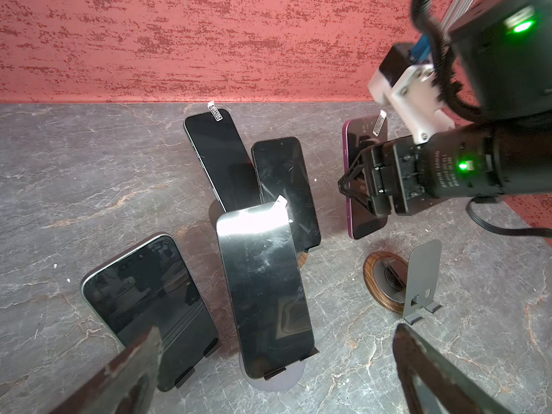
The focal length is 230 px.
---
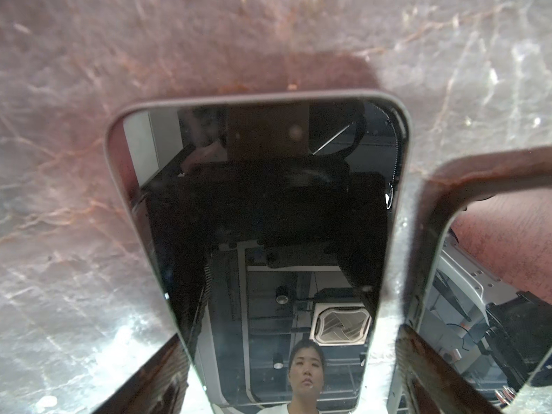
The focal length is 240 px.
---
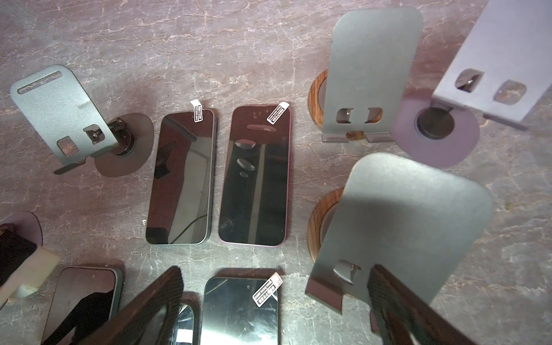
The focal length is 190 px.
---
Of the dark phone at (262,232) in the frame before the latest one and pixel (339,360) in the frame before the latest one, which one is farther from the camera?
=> pixel (339,360) in the frame before the latest one
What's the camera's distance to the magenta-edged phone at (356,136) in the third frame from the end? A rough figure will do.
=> 28 cm
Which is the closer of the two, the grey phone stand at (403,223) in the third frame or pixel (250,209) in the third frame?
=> the grey phone stand at (403,223) in the third frame
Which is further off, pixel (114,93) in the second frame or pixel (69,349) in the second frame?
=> pixel (69,349) in the second frame
